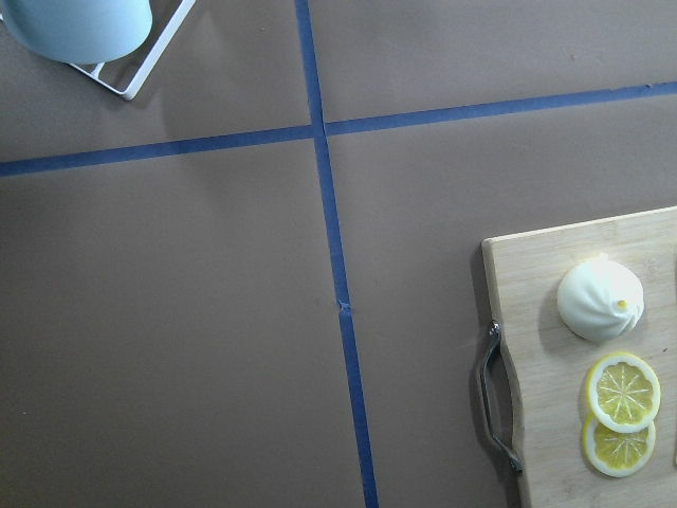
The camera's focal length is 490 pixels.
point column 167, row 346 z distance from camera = 14.1 in
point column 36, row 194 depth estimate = 13.7 in
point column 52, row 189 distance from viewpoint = 13.8 in
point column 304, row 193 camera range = 14.4 in
